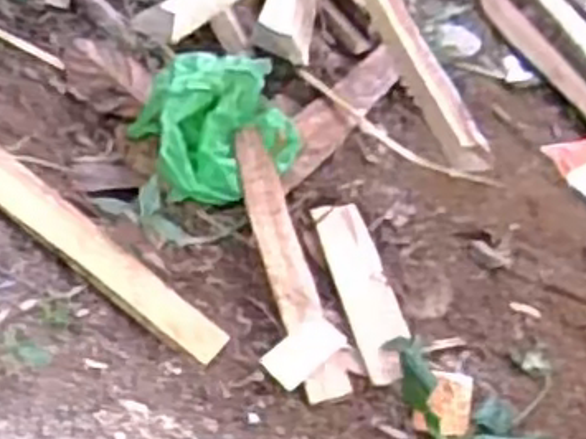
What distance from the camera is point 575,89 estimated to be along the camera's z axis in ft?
4.445

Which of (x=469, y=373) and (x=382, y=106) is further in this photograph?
(x=382, y=106)

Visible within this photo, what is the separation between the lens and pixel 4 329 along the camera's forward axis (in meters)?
0.762

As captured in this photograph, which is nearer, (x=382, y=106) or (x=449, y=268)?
(x=449, y=268)

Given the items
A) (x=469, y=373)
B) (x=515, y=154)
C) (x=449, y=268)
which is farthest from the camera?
(x=515, y=154)

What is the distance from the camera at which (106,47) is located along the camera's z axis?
105.7 centimetres

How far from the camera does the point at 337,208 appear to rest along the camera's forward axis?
1.023m

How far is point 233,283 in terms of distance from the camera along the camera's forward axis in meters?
0.947

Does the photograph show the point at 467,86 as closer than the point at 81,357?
No

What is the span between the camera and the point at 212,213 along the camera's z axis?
100.1 centimetres

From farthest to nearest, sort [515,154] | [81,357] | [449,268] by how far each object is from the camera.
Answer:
1. [515,154]
2. [449,268]
3. [81,357]

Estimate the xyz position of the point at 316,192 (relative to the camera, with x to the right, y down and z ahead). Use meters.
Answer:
(0.023, -0.027, 1.037)

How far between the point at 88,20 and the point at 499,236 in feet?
1.557

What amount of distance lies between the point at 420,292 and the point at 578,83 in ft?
1.730

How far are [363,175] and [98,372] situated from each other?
392mm

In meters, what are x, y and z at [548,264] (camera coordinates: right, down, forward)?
(0.260, 0.046, 1.042)

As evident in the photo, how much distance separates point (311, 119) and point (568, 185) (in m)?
0.327

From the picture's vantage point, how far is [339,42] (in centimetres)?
121.3

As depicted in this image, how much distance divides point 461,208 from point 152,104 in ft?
1.089

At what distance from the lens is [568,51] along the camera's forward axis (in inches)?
55.10

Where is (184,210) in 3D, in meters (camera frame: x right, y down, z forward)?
(-0.105, -0.008, 0.993)

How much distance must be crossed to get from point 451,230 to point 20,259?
431 mm

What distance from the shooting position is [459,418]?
0.851 m
